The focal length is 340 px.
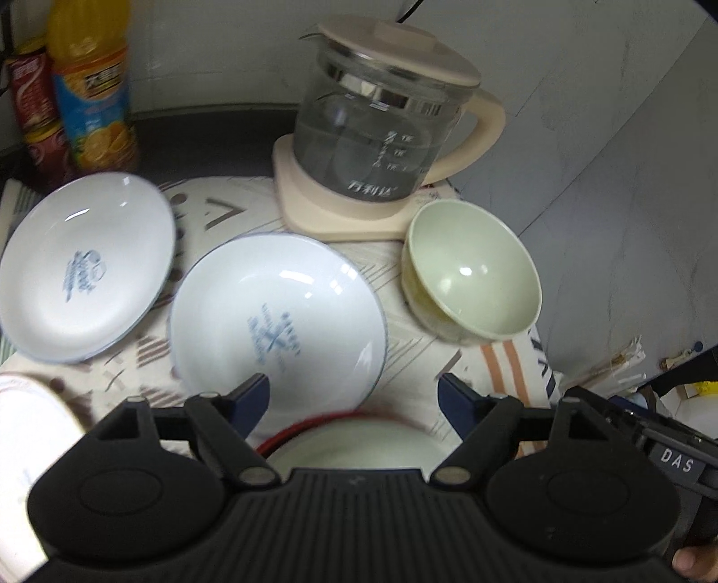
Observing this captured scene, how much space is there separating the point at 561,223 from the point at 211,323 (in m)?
0.943

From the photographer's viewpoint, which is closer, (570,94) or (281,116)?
(281,116)

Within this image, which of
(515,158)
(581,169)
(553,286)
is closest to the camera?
(515,158)

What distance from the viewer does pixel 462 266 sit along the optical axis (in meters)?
0.359

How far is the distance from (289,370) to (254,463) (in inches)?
8.02

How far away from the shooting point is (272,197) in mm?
343

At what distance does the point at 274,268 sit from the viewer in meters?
0.290

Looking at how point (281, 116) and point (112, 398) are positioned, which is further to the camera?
point (281, 116)

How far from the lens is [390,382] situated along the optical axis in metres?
0.287

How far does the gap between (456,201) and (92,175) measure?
1.244 ft

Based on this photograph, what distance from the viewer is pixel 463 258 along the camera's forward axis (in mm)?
355

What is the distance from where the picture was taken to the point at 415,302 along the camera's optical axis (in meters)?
0.283

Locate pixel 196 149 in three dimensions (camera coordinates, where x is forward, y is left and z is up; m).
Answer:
(0.336, 0.188, 0.179)

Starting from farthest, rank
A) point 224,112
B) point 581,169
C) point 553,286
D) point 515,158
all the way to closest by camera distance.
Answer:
point 553,286 → point 581,169 → point 515,158 → point 224,112

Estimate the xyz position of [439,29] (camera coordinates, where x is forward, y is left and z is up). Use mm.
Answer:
(315, -108, 346)

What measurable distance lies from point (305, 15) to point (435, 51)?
0.524 ft

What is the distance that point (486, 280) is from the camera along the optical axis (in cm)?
35.1

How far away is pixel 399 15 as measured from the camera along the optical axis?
28.8cm

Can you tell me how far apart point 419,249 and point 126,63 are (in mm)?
361

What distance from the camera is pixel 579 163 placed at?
67.7 cm

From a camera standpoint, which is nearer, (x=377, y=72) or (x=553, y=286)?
(x=377, y=72)

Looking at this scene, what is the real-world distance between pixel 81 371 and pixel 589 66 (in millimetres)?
838

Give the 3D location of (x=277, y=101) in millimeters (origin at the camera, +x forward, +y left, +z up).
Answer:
(367, 100, 255)
